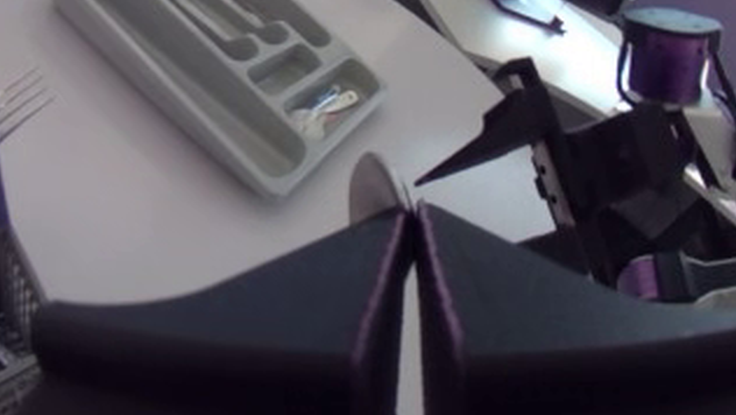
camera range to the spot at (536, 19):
54.7 inches
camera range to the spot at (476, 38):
41.6 inches
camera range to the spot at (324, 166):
22.0 inches
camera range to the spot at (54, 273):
13.0 inches
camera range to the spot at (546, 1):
64.0 inches
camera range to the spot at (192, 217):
16.9 inches
